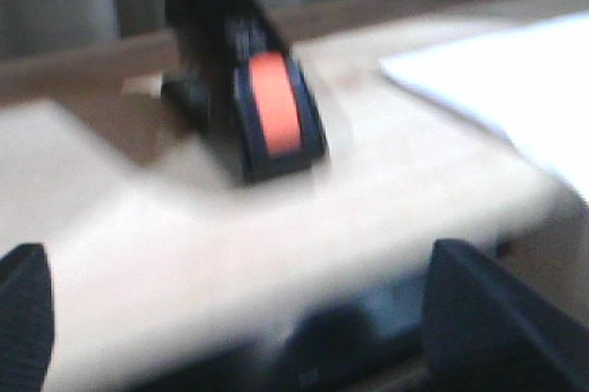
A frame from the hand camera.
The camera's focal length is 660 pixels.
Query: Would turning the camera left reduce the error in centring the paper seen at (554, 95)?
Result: no
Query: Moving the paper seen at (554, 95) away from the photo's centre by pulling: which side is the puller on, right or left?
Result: right
